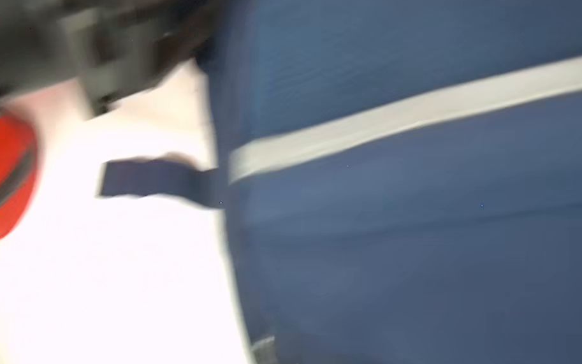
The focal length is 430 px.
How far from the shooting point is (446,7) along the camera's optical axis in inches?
4.24

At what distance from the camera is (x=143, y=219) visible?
0.913 feet

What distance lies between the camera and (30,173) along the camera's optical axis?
34.4 centimetres

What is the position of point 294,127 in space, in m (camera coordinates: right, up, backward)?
(0.001, 0.015, -0.122)

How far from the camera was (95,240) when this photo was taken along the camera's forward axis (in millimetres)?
295

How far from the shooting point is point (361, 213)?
10.4 centimetres

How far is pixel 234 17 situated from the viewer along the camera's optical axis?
149 millimetres

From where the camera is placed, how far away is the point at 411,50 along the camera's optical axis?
109 mm

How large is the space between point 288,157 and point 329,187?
17mm

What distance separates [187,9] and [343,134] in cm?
6.8

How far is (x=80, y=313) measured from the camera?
0.934ft

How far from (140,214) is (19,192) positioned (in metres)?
0.13

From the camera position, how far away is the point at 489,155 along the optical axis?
9.1 cm

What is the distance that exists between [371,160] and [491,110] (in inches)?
1.08

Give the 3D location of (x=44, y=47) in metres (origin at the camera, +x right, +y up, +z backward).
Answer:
(-0.078, 0.039, -0.128)

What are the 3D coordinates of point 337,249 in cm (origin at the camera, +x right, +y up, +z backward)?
(1.1, -1.5, -10.6)
